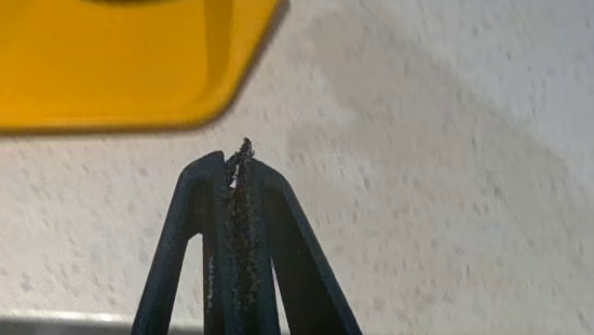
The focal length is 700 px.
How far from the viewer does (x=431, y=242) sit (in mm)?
268

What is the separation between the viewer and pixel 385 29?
31.2 cm

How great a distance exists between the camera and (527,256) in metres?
0.270

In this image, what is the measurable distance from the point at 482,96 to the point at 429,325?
0.331 feet

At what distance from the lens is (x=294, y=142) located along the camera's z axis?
28.0 cm

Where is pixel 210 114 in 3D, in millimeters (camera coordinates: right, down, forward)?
(-35, -21, 277)

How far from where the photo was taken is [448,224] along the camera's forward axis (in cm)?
27.3

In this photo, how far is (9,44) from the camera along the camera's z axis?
0.287 metres

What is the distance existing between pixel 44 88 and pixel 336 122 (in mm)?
120

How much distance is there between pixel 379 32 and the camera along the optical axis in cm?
31.1

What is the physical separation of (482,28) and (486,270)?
0.110 m

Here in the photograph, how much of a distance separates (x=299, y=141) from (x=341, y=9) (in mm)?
70

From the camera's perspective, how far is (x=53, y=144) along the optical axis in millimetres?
263

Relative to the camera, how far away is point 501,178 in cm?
28.5

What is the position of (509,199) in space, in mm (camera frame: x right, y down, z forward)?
(77, 13, 281)

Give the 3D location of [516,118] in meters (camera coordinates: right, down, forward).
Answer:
(0.084, -0.019, 0.299)

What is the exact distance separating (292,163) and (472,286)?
3.09 inches

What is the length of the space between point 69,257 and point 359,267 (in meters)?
0.104
